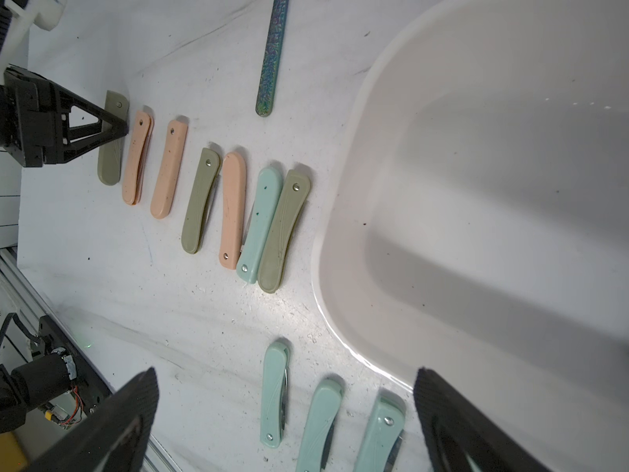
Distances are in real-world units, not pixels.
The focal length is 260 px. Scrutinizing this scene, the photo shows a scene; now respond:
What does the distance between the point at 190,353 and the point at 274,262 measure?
0.522 feet

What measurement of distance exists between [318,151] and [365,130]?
71 mm

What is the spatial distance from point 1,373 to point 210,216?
37.8 centimetres

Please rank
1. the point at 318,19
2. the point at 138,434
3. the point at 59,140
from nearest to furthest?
the point at 138,434 → the point at 318,19 → the point at 59,140

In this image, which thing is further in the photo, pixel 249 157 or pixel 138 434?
pixel 249 157

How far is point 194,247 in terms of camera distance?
0.257 m

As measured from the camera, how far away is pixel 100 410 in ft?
0.224

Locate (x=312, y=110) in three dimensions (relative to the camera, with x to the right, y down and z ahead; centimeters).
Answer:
(-0.3, -9.3, 21.1)

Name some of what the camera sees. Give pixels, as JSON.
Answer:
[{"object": "storage box", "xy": [338, 244]}]

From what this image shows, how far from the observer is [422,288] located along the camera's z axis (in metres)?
0.192

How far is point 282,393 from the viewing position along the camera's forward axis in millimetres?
239

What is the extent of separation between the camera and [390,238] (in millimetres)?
197

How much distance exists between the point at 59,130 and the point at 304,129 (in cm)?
23.2

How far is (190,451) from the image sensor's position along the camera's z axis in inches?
11.75

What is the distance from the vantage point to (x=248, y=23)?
0.225 metres

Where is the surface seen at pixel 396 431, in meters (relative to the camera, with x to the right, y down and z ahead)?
(0.059, 0.133, 0.202)

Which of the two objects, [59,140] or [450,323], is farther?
[59,140]

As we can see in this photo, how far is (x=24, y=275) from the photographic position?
1.445 feet
